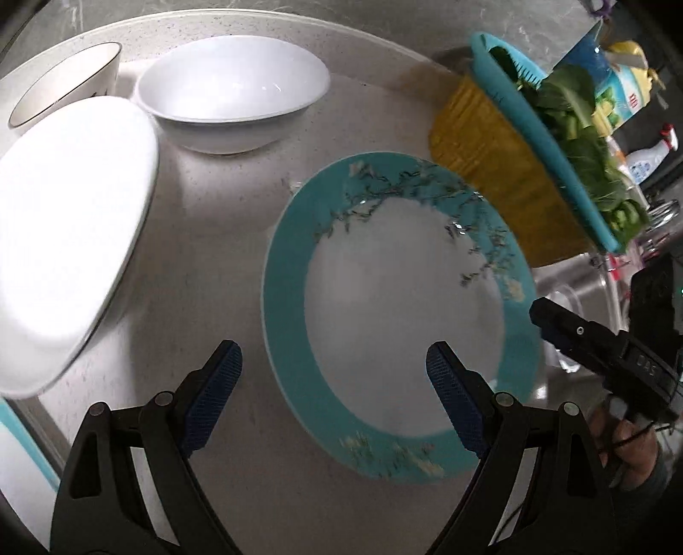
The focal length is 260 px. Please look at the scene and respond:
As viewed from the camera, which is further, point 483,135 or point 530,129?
point 483,135

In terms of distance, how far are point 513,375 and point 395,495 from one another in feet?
0.410

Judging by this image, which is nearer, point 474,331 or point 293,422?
point 293,422

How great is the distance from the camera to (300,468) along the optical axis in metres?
0.116

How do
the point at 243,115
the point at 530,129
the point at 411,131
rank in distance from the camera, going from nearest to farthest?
the point at 530,129 < the point at 243,115 < the point at 411,131

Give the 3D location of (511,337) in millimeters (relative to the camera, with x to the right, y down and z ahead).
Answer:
(148, 50, 184)

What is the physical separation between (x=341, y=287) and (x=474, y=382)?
9.9cm

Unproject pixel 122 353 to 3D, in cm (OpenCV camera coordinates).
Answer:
(-11.7, 4.2, 10.7)

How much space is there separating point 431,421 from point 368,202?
0.516ft

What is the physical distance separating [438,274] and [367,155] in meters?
0.099

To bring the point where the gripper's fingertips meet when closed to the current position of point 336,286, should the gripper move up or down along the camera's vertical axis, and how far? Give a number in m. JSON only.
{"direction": "up", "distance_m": 0.029}

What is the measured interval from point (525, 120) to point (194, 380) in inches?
9.86

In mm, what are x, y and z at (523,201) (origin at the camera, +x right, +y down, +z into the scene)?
(173, -70, 191)

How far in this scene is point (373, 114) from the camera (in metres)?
0.231

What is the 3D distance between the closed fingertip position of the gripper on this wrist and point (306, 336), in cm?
1.5

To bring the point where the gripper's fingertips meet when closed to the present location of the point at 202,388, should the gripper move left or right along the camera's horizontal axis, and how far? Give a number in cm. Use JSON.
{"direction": "left", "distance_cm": 4.2}

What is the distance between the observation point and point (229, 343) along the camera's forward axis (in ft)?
0.321

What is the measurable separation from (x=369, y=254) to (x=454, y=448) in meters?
0.140

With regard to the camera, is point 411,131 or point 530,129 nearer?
point 530,129

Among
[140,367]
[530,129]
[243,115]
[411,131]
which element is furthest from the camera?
[411,131]

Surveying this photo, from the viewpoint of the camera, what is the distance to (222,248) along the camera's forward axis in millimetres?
146

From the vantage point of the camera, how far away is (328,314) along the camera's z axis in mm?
151

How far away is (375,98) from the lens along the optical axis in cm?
24.5

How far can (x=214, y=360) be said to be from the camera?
88mm

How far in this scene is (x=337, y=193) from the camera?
0.534 ft

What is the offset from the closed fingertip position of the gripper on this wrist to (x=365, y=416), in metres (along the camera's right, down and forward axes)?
(0.017, 0.043, 0.004)

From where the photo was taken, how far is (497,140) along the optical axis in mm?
173
